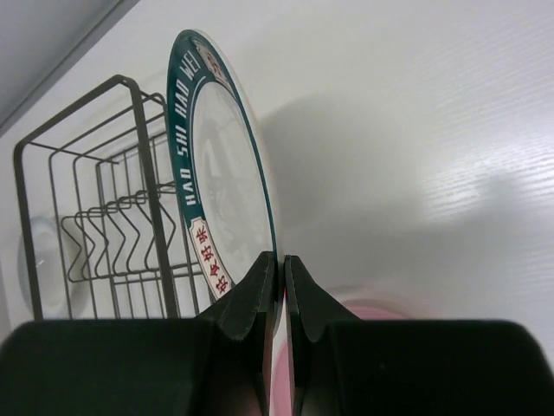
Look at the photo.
- Determine whether the point at (157, 54) or the point at (317, 221) is closer to the camera.
- the point at (317, 221)
- How much distance lies between the point at (157, 357) and the point at (40, 312), point to point in meters?
- 0.483 meters
- depth check: the point at (40, 312) beyond the point at (112, 287)? True or false?
- false
- Is the point at (157, 357) more than 0.067 meters from where the picture was taken? True or false?
- false
- Can you see whether the point at (119, 93) or the point at (103, 326) is farther from the camera?
- the point at (119, 93)
